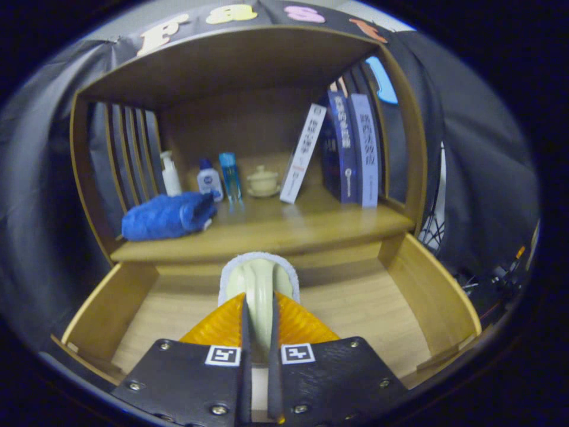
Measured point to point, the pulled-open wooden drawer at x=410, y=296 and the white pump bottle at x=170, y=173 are 60.7 centimetres apart.
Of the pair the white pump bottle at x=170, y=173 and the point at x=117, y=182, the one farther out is the white pump bottle at x=170, y=173.
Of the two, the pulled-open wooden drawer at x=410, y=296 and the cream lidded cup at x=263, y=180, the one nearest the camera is the pulled-open wooden drawer.
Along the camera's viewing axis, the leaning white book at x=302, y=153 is 38.1 centimetres out.
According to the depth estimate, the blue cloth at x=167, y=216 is 27.9 centimetres from the camera.
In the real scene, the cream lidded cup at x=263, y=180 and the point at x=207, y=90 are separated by 33.5 centimetres, point to point.
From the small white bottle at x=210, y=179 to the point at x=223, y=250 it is 29.2 centimetres.
